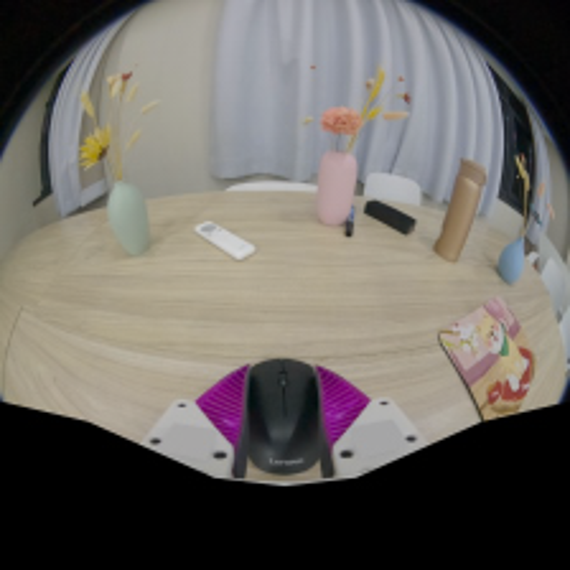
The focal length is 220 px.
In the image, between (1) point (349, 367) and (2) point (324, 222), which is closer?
(1) point (349, 367)

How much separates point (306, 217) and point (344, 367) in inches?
13.10

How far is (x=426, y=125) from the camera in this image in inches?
26.70

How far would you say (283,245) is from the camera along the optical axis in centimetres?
36.4

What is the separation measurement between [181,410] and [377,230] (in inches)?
18.02

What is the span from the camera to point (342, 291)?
0.289 metres

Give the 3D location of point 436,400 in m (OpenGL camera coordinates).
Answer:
(0.159, -0.123, -0.167)

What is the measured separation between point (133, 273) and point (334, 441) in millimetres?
356

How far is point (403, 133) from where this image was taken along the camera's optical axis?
0.747m

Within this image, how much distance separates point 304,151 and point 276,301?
704 mm

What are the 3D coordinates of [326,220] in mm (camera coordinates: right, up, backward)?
(81, 124, -417)

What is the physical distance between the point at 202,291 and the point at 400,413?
25.9 cm

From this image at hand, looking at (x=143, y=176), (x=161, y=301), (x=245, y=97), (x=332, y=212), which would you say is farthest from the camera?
(x=143, y=176)

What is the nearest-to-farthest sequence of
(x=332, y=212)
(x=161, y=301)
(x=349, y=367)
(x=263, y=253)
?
(x=349, y=367) < (x=161, y=301) < (x=263, y=253) < (x=332, y=212)

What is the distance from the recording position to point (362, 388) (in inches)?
7.39

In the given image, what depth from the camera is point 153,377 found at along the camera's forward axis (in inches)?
7.07

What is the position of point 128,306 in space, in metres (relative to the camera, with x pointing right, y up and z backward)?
(-0.212, -0.031, -0.245)

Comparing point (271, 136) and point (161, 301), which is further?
point (271, 136)

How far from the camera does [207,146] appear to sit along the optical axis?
2.644 feet

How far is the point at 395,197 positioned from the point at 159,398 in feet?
3.708

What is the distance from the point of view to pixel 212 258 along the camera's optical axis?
332 mm

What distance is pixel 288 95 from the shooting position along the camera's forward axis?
642 millimetres

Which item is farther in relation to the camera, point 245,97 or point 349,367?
point 245,97
